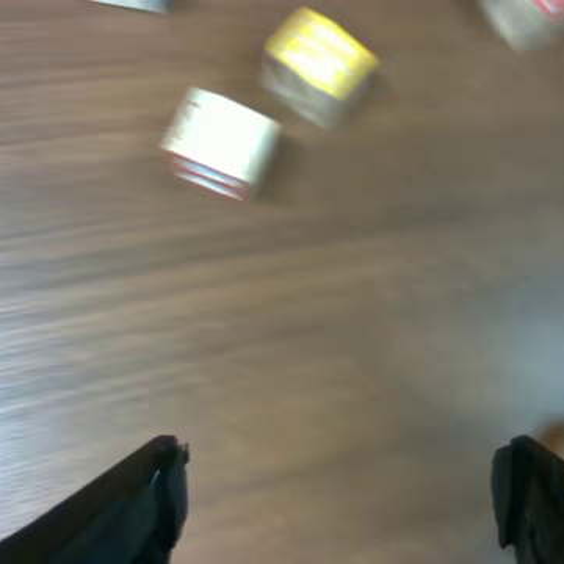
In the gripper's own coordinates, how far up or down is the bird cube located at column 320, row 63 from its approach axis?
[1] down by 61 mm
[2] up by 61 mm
2

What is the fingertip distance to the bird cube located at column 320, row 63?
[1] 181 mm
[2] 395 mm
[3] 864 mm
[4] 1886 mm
1

